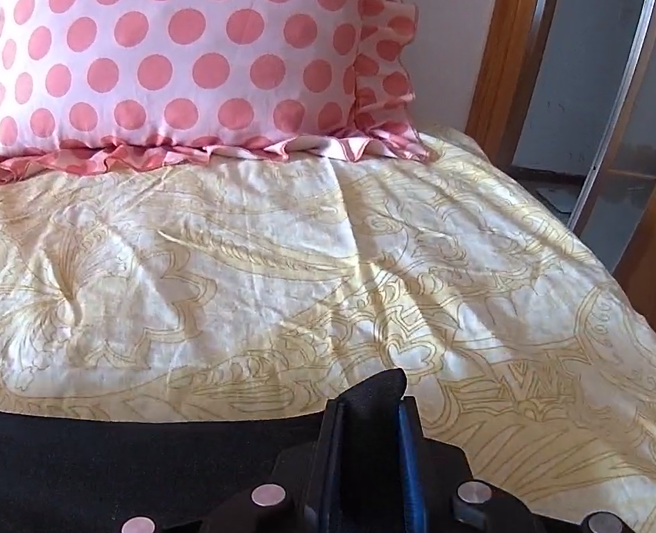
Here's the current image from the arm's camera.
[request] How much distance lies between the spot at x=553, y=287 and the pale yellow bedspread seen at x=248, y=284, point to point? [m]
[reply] 0.17 m.
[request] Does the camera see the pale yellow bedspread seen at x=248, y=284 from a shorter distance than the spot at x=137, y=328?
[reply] No.
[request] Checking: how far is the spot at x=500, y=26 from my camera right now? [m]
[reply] 0.47 m.
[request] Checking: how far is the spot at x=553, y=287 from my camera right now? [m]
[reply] 0.22 m.
